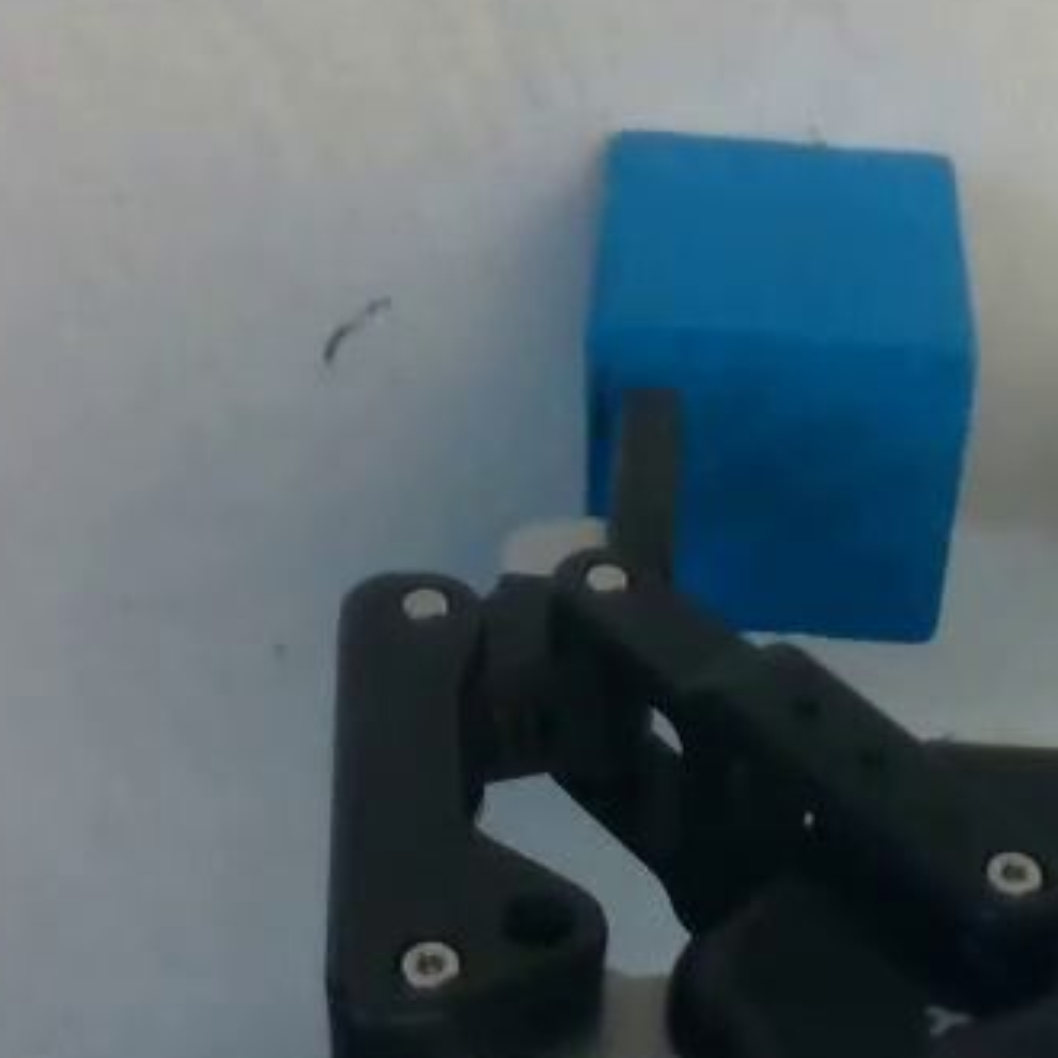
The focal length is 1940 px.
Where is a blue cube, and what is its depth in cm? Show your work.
Position in the image: (780, 280)
Opposite edges: (592, 372), (969, 401)
Size in pixels = √((969 - 592)² + (401 - 372)²) = 378 px
Physical size ≈ 4.7 cm
Depth = focal length × physical size / size in pixels = 1940 × 4.7 / 378 = 24.1 cm
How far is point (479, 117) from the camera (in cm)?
27.3
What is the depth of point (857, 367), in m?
0.24
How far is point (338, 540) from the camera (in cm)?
32.4
